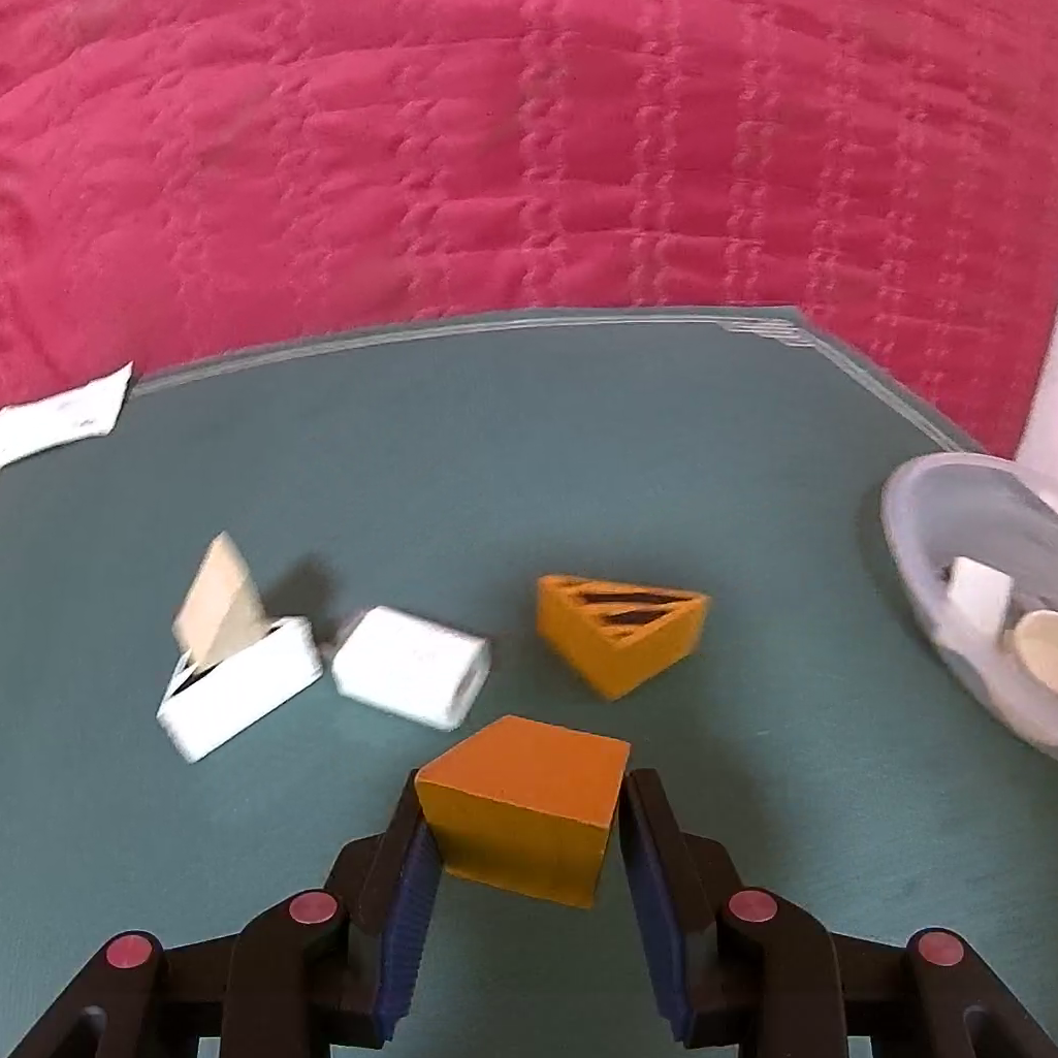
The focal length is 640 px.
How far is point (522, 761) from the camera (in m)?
0.110
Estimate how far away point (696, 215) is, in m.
0.486
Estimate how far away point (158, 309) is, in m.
0.423
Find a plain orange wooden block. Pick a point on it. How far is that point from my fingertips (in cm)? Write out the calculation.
Where the fingertips would meet: pixel (538, 785), depth ≈ 13.1 cm
Plain orange wooden block: pixel (520, 800), depth ≈ 9.8 cm
Ahead = object depth - fingertip depth = 9.8 - 13.1 = -3.3 cm
Right of the fingertips ≈ -0.3 cm
Down from the fingertips ≈ -0.6 cm
Distance = √(ahead² + right² + down²) = √((-3.3)² + (-0.3)² + (-0.6)²) = 3.4 cm
